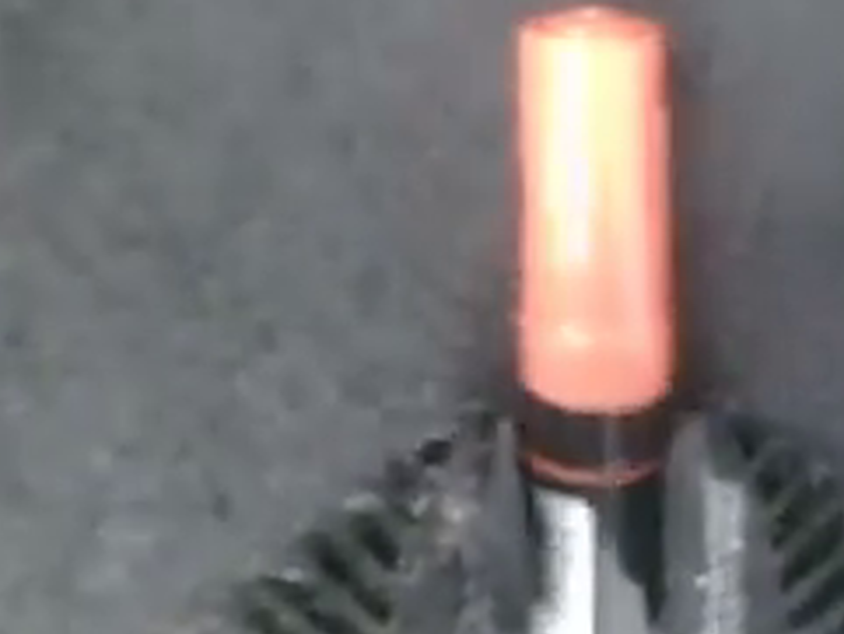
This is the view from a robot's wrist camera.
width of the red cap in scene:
0.4 inches
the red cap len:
1.1 inches
